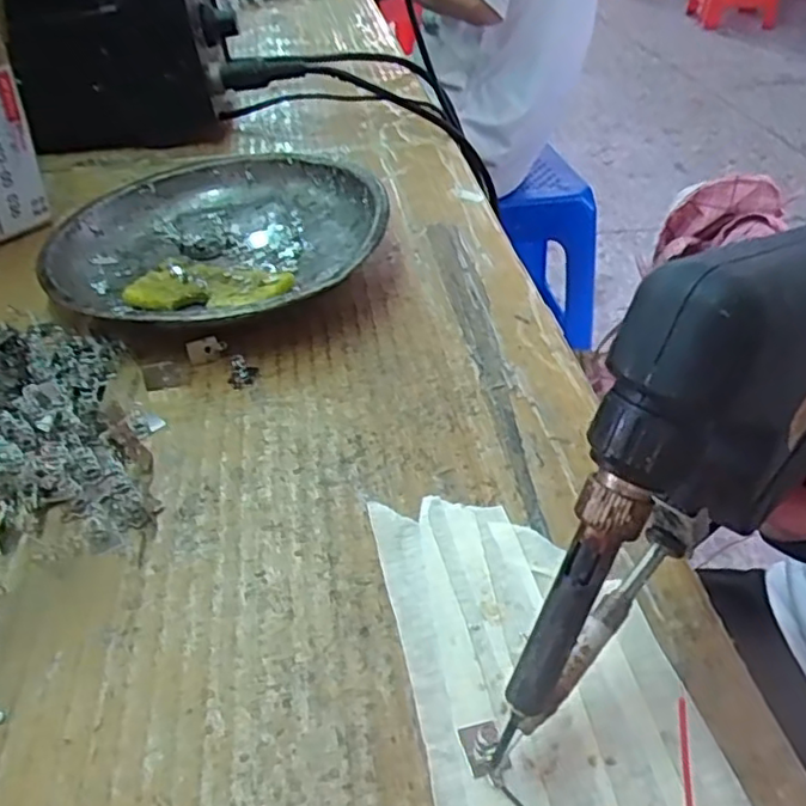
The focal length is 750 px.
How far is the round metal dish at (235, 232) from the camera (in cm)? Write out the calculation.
Edges: (39, 283), (387, 195)
Actual size ≈ 15.5 cm
Apparent size = √((387 - 39)² + (283 - 195)²) = 359 px
Distance from the camera = focal length × actual size / apparent size = 750 × 15.5 / 359 = 32.4 cm
